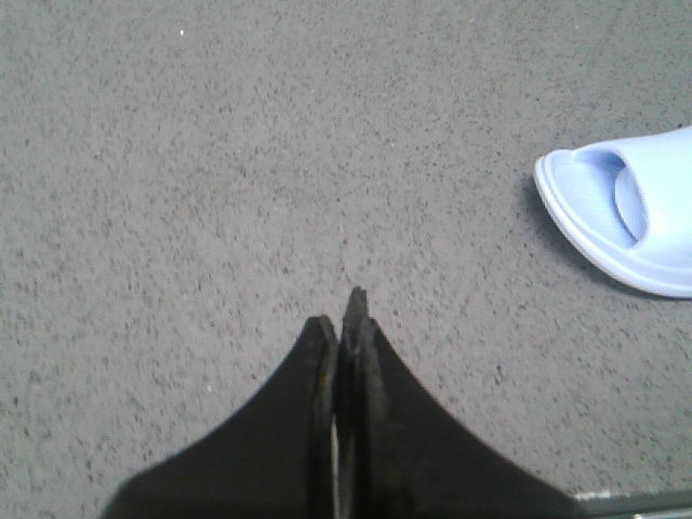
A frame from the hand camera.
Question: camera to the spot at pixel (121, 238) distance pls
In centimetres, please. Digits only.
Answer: 31.4

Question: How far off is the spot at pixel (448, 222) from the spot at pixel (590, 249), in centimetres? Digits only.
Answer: 8.2

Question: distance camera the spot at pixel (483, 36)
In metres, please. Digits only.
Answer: 0.457

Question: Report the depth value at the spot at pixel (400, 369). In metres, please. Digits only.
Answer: 0.097

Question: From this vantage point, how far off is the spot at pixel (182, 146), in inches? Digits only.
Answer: 14.2

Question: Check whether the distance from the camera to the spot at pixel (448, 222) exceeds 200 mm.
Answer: yes

